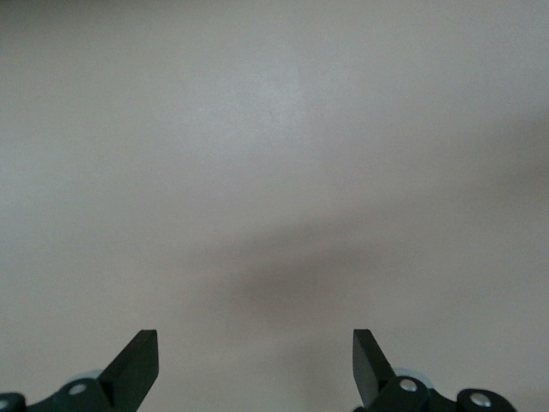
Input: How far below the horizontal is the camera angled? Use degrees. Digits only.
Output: 81
